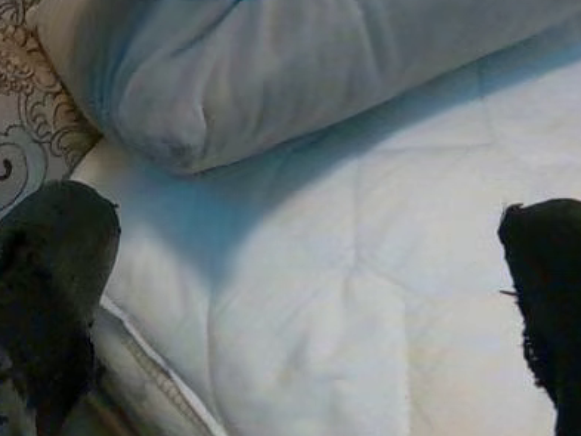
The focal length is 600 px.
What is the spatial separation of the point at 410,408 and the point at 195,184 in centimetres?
19.8

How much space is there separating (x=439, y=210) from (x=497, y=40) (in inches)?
4.51

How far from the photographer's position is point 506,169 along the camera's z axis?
374 millimetres

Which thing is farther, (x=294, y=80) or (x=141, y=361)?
(x=141, y=361)

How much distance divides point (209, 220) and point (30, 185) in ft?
0.491

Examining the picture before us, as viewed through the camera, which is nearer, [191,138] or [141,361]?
[191,138]

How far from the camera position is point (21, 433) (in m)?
0.066

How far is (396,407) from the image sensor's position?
0.302 metres

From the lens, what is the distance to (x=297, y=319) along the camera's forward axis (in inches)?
13.35

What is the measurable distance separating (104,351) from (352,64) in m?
0.295

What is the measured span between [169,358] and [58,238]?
307 millimetres

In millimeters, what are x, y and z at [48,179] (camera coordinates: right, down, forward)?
(-183, -29, 444)

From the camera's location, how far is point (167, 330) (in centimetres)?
37.0

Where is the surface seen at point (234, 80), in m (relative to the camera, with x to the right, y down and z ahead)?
(-0.028, -0.069, 0.299)

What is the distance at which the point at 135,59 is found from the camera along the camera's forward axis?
315 mm

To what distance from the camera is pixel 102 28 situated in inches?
13.30

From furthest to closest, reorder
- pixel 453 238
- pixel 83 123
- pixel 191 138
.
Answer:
1. pixel 83 123
2. pixel 453 238
3. pixel 191 138

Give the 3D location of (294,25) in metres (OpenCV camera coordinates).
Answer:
(0.002, -0.099, 0.304)

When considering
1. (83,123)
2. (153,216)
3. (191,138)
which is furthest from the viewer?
(83,123)

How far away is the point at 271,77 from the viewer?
0.990ft

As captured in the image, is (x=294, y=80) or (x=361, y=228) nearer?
(x=294, y=80)

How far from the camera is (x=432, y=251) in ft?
1.125

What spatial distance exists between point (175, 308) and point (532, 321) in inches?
11.71
